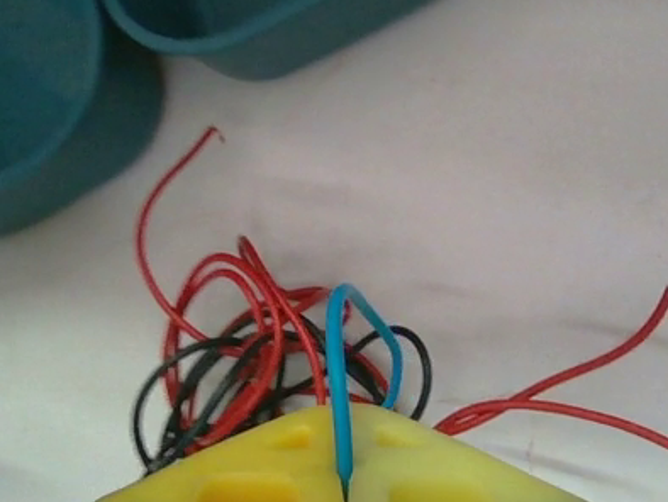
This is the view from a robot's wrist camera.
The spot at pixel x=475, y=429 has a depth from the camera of 0.255 m.
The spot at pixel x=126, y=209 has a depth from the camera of 0.318 m.
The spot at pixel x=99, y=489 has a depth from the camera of 0.303 m.
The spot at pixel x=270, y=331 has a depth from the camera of 0.247 m.
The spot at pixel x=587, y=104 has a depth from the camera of 0.255 m.
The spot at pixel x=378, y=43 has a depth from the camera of 0.287 m.
